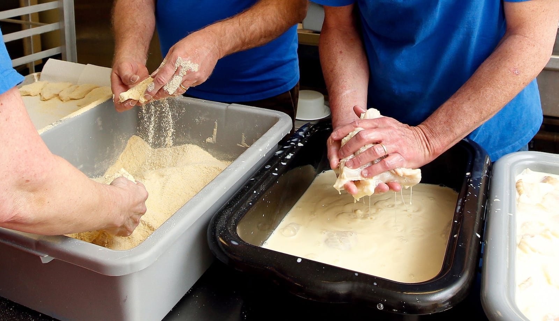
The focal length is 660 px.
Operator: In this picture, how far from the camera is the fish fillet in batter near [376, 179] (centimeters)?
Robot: 128.2
